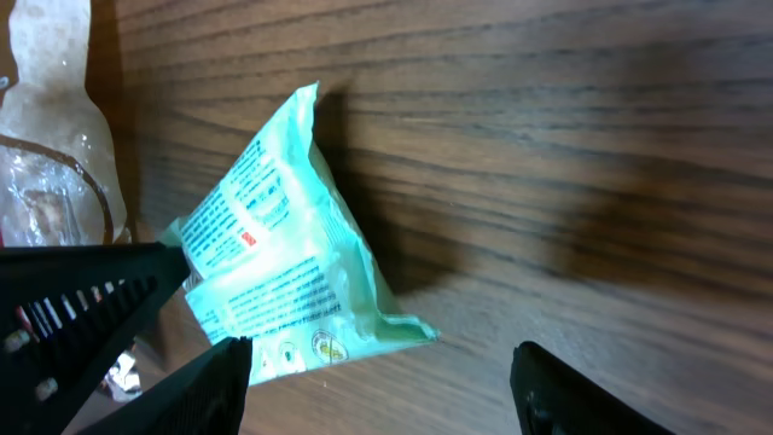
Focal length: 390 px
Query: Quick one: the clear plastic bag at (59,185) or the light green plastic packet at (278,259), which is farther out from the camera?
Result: Of the light green plastic packet at (278,259) and the clear plastic bag at (59,185), the more remote from the camera is the clear plastic bag.
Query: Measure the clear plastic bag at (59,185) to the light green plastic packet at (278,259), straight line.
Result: The distance of the clear plastic bag at (59,185) from the light green plastic packet at (278,259) is about 14 centimeters.
